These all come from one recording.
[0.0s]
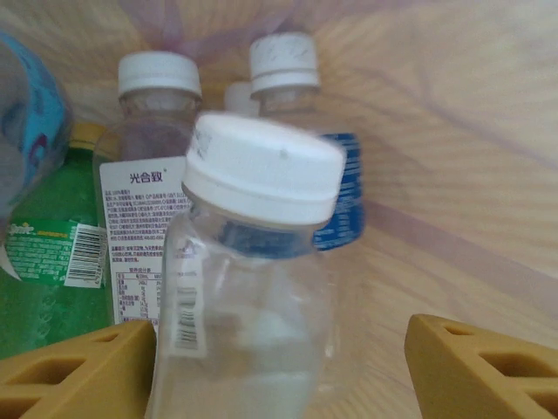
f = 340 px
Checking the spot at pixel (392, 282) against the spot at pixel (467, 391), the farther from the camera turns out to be the spot at pixel (392, 282).
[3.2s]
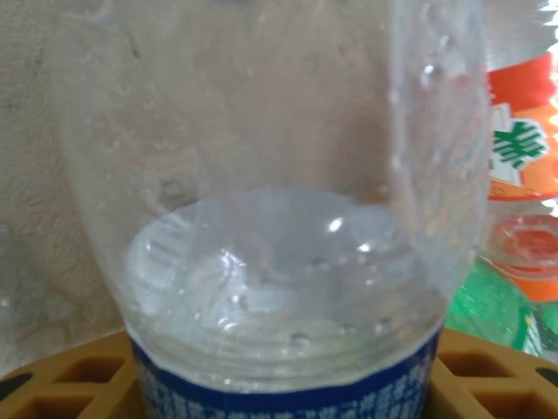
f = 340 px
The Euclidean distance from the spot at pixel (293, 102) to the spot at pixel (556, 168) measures 7.3cm.
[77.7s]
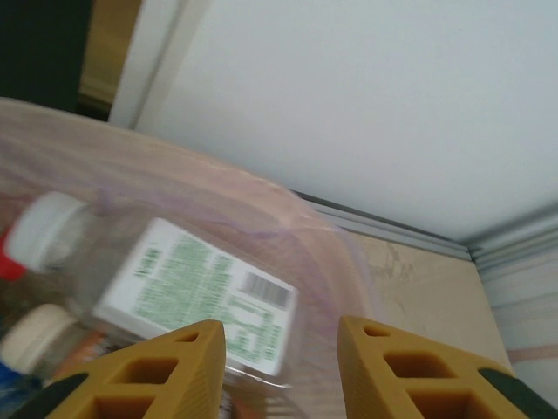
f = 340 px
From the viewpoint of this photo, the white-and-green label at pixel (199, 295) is 18.0cm away.
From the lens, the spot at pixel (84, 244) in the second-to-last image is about 8.8cm away.
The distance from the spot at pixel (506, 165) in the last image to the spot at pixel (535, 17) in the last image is 34.0cm.
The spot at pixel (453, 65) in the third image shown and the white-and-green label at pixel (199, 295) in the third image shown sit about 47.3cm from each other.
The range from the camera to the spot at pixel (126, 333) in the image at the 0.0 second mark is 8.1cm.
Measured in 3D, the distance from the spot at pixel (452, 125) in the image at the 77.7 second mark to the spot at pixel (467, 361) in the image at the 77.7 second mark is 59.6cm.
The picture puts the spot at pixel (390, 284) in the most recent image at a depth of 67.9cm.
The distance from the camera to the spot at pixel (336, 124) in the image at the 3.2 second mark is 11.1cm.
